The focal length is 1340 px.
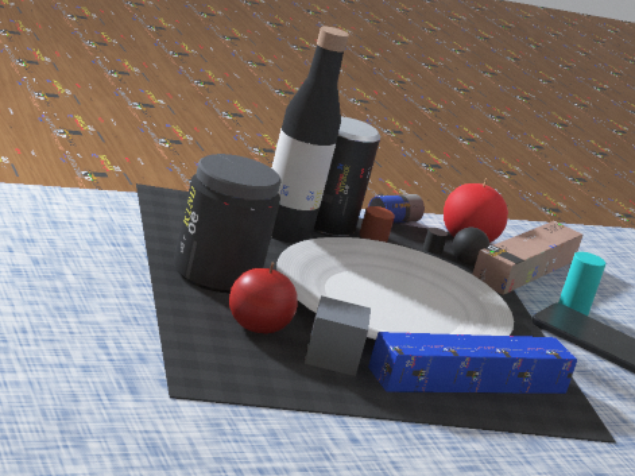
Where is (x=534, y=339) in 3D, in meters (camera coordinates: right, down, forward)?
(0.209, 0.098, 1.284)

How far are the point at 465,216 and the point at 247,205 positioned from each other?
363mm

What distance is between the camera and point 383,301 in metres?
1.367

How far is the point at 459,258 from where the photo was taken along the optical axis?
1.512 meters

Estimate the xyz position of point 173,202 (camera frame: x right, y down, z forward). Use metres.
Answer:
(-0.157, -0.038, 1.486)

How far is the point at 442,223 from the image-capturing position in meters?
1.635

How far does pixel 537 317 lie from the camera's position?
1.411 m

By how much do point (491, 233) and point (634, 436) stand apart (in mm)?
382

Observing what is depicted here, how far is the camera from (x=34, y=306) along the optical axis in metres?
1.199

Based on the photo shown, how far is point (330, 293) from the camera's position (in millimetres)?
1356

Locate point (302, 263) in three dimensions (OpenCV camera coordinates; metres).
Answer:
(-0.015, 0.026, 1.385)

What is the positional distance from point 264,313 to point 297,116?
277 mm

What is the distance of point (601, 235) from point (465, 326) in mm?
453

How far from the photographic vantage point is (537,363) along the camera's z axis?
1248 mm

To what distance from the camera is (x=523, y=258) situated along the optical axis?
148.0cm

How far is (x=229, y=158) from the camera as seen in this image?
4.332 feet

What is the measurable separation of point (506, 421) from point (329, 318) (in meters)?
0.184
